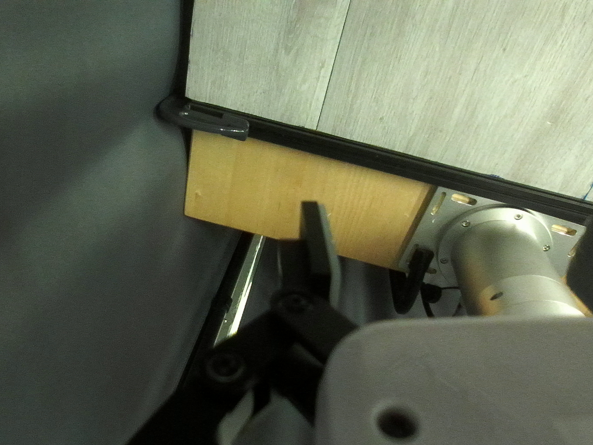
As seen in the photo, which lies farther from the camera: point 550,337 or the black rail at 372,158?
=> the black rail at 372,158
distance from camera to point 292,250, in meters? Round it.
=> 0.13 meters
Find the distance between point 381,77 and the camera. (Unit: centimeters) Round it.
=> 47 centimeters
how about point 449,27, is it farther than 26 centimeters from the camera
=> yes
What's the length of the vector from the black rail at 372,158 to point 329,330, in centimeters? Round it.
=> 43 centimeters
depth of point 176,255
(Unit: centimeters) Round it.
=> 56 centimeters
